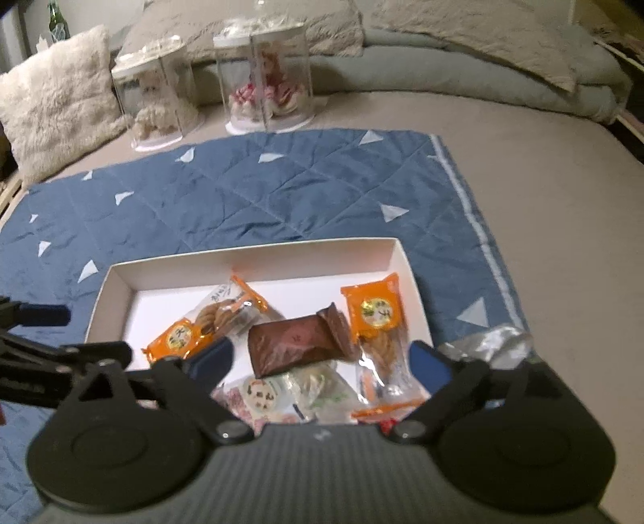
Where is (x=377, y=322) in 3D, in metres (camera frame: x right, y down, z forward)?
(0.048, 0.043, 0.257)

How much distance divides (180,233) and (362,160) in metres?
0.294

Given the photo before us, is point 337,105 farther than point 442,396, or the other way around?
point 337,105

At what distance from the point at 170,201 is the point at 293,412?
0.359 meters

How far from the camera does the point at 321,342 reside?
0.262 m

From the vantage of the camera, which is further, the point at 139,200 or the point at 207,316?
the point at 139,200

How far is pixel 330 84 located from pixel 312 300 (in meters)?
0.642

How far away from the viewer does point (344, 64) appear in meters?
0.641

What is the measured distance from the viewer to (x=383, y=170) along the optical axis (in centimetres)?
43.4

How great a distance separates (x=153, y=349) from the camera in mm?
248

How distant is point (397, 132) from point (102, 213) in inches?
21.80

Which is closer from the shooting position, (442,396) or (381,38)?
(442,396)

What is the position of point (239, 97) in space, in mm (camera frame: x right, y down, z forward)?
(-180, -381, 550)

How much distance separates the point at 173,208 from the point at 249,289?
216mm

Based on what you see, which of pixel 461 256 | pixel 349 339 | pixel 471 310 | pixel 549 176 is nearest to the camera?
pixel 349 339

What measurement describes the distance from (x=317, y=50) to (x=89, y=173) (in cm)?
63.1

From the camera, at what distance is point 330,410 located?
234mm

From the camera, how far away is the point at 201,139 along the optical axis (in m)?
0.582

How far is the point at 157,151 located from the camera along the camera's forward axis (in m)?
0.570

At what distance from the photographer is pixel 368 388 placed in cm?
23.3

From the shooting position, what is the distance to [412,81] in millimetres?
672

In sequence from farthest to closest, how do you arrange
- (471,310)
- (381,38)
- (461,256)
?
(381,38) > (461,256) > (471,310)

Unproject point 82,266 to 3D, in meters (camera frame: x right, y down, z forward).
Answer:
(-0.371, -0.011, 0.352)
